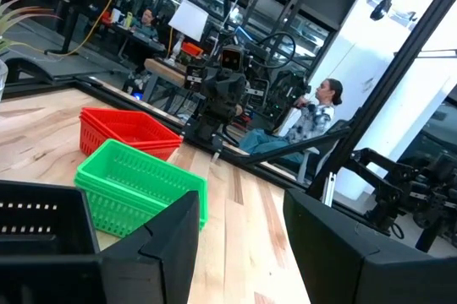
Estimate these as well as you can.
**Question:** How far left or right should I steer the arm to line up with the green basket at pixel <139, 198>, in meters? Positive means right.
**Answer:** -0.094

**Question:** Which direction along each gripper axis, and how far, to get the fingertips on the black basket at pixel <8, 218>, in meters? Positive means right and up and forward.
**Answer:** -0.197, -0.082, 0.113

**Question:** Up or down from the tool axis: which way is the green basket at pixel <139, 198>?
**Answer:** down

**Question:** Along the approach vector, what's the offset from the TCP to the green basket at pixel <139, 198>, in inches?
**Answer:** 6.5

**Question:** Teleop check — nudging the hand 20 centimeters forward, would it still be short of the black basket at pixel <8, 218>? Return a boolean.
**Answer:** false

